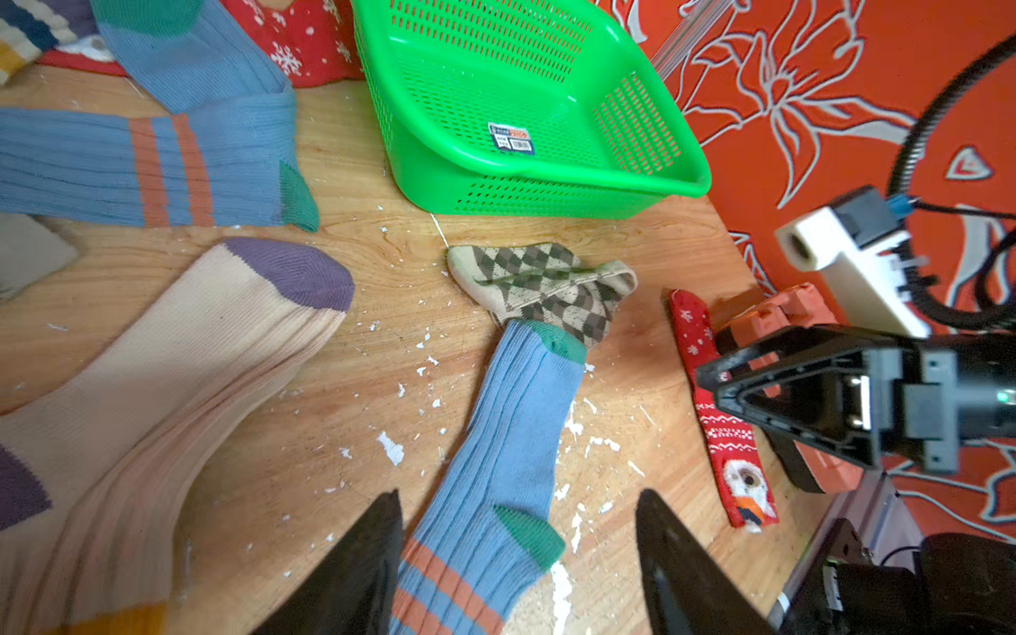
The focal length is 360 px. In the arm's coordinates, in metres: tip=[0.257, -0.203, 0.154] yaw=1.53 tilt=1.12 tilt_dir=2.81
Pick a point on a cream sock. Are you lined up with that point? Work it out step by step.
Cream sock: at (107, 448)
Spot straight below the gripper: (388, 531)
Gap right in the picture ≈ -0.125 m
Gap up in the picture ≈ 0.027 m
Picture right, in the arm's axes = (cos(yaw), sin(yaw)) = (cos(1.53), sin(1.53)) = (0.041, 0.999)
Picture up, in the arm's axes = (-sin(yaw), cos(yaw)) = (-0.999, 0.041)
Move = gap right * picture right + gap up * picture up = -0.125 * (0.041, 0.999) + 0.027 * (-0.999, 0.041) = (-0.032, -0.124) m
New position = tip + move = (0.257, -0.203) + (-0.032, -0.124) = (0.225, -0.327) m
Distance to move = sqrt((-0.032)^2 + (-0.124)^2) = 0.128 m
Lined up (within 0.02 m)? 0.128 >= 0.02, so no
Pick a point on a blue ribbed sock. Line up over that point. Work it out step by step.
Blue ribbed sock: at (484, 545)
Spot straight below the gripper: (388, 531)
Gap right in the picture ≈ 0.055 m
Gap up in the picture ≈ -0.006 m
Picture right, in the arm's axes = (cos(yaw), sin(yaw)) = (cos(1.53), sin(1.53)) = (0.041, 0.999)
Picture up, in the arm's axes = (-sin(yaw), cos(yaw)) = (-0.999, 0.041)
Move = gap right * picture right + gap up * picture up = 0.055 * (0.041, 0.999) + (-0.006) * (-0.999, 0.041) = (0.008, 0.055) m
New position = tip + move = (0.257, -0.203) + (0.008, 0.055) = (0.265, -0.148) m
Distance to move = sqrt(0.008^2 + 0.055^2) = 0.056 m
Lined up before moving (within 0.02 m)? 0.056 >= 0.02, so no
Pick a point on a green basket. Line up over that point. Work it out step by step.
Green basket: at (484, 73)
Spot straight below the gripper: (388, 531)
Gap right in the picture ≈ 0.025 m
Gap up in the picture ≈ 0.435 m
Picture right, in the arm's axes = (cos(yaw), sin(yaw)) = (cos(1.53), sin(1.53)) = (0.041, 0.999)
Picture up, in the arm's axes = (-sin(yaw), cos(yaw)) = (-0.999, 0.041)
Move = gap right * picture right + gap up * picture up = 0.025 * (0.041, 0.999) + 0.435 * (-0.999, 0.041) = (-0.434, 0.043) m
New position = tip + move = (0.257, -0.203) + (-0.434, 0.043) = (-0.177, -0.160) m
Distance to move = sqrt((-0.434)^2 + 0.043^2) = 0.436 m
Lined up before moving (within 0.02 m)? 0.436 >= 0.02, so no
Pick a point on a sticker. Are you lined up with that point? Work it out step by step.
Sticker: at (513, 139)
Spot straight below the gripper: (388, 531)
Gap right in the picture ≈ 0.066 m
Gap up in the picture ≈ 0.350 m
Picture right, in the arm's axes = (cos(yaw), sin(yaw)) = (cos(1.53), sin(1.53)) = (0.041, 0.999)
Picture up, in the arm's axes = (-sin(yaw), cos(yaw)) = (-0.999, 0.041)
Move = gap right * picture right + gap up * picture up = 0.066 * (0.041, 0.999) + 0.350 * (-0.999, 0.041) = (-0.347, 0.080) m
New position = tip + move = (0.257, -0.203) + (-0.347, 0.080) = (-0.090, -0.123) m
Distance to move = sqrt((-0.347)^2 + 0.080^2) = 0.356 m
Lined up (within 0.02 m)? 0.356 >= 0.02, so no
